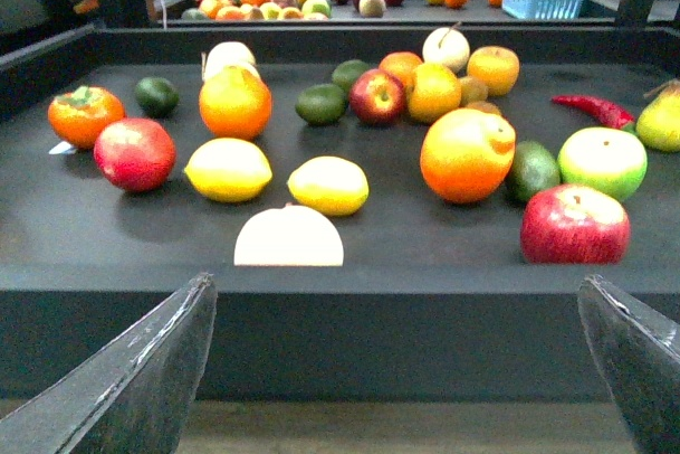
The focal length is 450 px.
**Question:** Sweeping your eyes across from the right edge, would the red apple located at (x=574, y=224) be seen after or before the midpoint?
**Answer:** Before

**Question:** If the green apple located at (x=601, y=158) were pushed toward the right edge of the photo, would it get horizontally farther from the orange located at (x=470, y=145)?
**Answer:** Yes

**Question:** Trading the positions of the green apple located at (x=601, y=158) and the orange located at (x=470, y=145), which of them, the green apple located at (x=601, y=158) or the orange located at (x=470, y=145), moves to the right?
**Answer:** The orange

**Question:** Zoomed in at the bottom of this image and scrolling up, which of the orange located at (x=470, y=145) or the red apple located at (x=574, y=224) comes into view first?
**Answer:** The red apple

